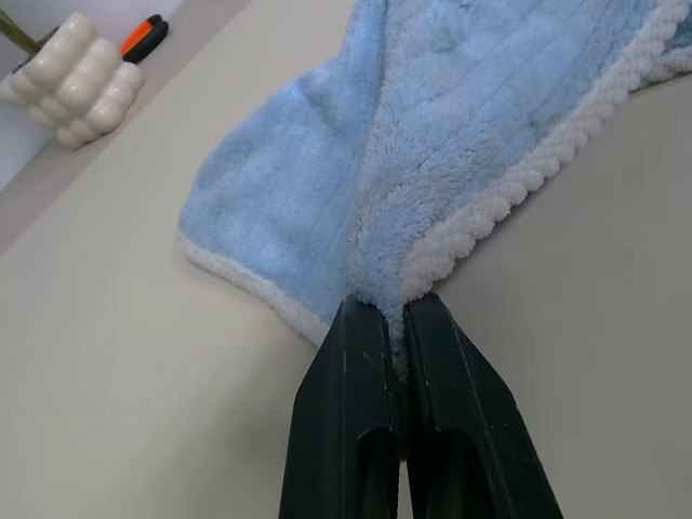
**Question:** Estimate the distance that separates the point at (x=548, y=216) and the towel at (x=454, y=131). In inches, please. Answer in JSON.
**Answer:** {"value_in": 1.2}

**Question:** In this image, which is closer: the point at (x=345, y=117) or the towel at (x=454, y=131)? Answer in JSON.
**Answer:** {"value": "towel at (x=454, y=131)"}

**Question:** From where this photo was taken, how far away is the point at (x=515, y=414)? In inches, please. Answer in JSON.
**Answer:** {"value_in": 2.5}

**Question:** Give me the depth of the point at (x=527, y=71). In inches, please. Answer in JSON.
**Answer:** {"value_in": 4.5}

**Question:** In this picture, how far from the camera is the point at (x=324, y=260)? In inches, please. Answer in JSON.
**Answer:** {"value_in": 4.9}

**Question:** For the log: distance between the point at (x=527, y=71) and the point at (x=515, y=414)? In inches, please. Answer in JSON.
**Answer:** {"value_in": 3.7}

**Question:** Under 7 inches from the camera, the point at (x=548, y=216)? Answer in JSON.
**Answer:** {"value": true}

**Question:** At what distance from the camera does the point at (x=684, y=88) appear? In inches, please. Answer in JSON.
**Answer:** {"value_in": 4.1}

